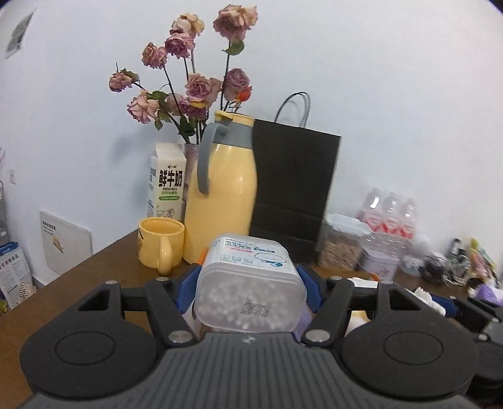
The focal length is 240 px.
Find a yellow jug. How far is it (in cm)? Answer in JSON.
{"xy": [222, 188], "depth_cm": 42.4}
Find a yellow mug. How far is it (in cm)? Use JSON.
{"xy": [161, 236], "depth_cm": 40.2}
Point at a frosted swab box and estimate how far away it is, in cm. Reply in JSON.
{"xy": [250, 286], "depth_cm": 11.2}
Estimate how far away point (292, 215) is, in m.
0.563
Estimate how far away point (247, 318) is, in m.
0.113
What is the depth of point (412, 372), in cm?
3.6
